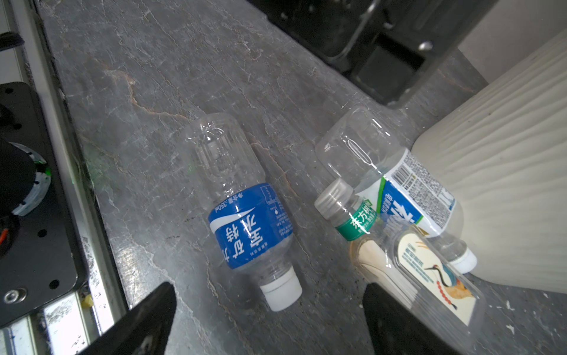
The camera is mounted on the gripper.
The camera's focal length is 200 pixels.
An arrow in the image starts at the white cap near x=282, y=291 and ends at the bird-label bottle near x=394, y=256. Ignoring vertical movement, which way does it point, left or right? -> Right.
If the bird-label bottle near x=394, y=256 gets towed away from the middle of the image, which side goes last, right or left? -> Left.
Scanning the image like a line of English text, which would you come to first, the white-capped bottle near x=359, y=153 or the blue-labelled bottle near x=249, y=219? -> The blue-labelled bottle.
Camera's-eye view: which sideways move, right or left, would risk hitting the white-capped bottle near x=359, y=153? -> Right.
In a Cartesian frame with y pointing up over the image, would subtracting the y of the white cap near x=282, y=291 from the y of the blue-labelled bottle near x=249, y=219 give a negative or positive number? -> Positive.
